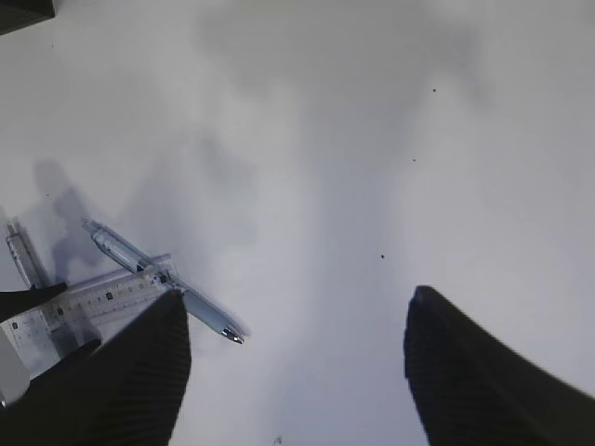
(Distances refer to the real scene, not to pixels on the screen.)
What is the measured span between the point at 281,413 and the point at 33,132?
0.932 ft

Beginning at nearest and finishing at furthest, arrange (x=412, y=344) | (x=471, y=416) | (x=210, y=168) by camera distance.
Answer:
(x=471, y=416) → (x=412, y=344) → (x=210, y=168)

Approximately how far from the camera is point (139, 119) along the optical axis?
328 mm

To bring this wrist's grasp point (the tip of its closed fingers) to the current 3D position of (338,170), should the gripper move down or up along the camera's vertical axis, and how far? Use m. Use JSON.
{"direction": "up", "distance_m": 0.048}

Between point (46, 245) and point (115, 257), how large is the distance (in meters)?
0.07

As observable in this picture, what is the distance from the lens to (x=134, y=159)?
33.5 centimetres

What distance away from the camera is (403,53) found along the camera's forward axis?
0.890 feet

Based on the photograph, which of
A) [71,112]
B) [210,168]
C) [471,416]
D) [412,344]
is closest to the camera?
[471,416]

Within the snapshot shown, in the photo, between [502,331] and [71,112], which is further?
[71,112]

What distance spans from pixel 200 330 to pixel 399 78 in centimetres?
22.7

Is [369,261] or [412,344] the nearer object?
[412,344]

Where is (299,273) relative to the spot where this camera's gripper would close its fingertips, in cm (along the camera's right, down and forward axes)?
(0.2, 2.2, 19.2)

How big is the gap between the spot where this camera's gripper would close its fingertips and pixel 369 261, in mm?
183

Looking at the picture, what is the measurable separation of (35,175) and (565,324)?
1.269 feet

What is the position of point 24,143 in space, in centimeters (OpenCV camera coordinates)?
(-21.5, -4.8, 36.0)

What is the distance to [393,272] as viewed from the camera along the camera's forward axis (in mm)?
295

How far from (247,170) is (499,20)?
175 mm

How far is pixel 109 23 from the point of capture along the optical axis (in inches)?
12.69

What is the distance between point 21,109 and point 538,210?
37.2 centimetres

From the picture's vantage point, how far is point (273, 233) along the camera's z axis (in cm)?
31.4

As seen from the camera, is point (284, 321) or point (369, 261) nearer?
point (369, 261)

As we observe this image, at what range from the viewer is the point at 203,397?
352 mm

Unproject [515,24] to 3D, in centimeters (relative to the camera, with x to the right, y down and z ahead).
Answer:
(11.9, -9.9, 25.2)

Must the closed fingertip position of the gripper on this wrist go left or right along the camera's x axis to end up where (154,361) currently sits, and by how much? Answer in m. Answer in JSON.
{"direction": "left", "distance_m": 0.028}

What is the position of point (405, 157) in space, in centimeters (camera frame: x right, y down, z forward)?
(6.5, -2.9, 28.1)

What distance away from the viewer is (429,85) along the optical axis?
270 mm

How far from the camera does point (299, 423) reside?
1.090 ft
